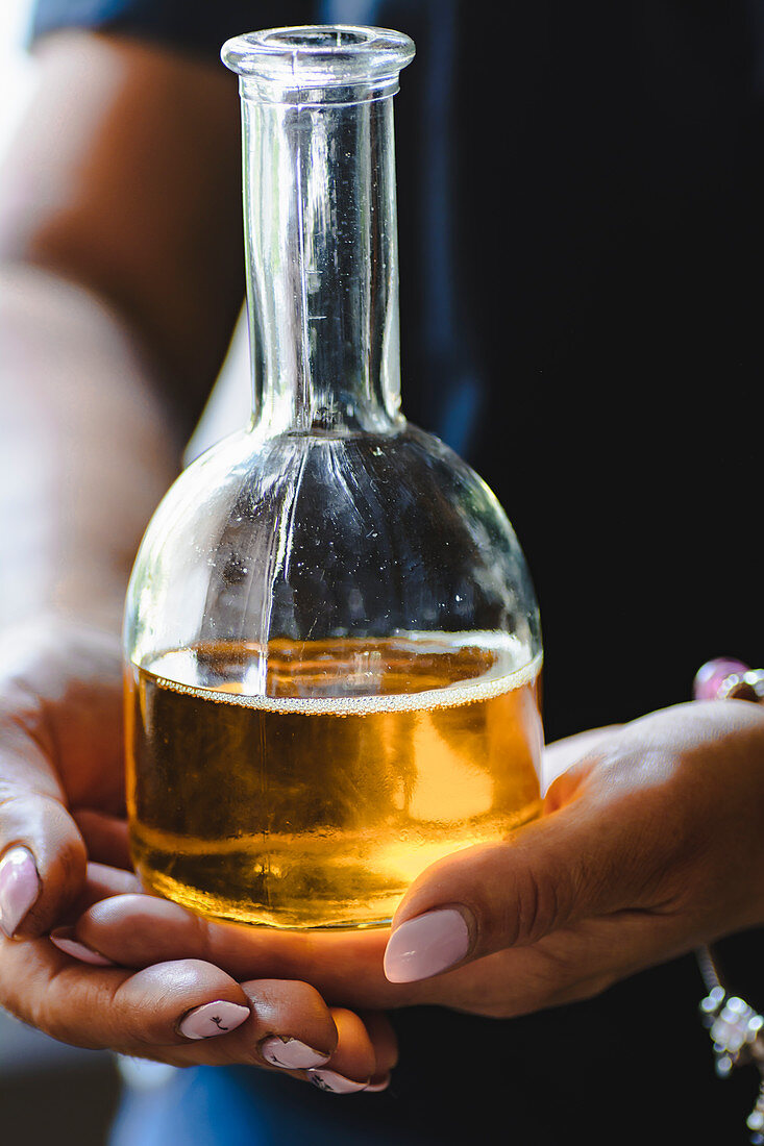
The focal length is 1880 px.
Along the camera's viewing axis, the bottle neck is thirty-eight centimetres out.
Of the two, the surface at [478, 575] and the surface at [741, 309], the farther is the surface at [741, 309].
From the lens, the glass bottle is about thirty-seven centimetres away.
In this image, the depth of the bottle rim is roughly thirty-six centimetres.
